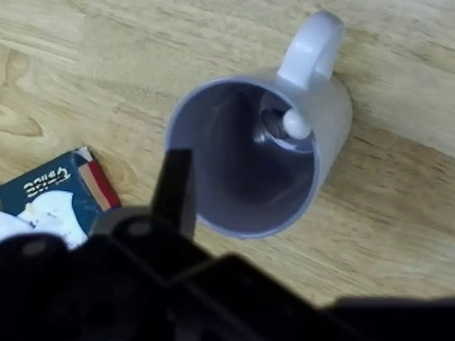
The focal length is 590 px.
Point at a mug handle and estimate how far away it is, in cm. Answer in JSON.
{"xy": [310, 57], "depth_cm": 30.4}
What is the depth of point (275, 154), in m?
0.416
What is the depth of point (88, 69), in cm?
47.8
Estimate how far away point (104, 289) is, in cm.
11.1
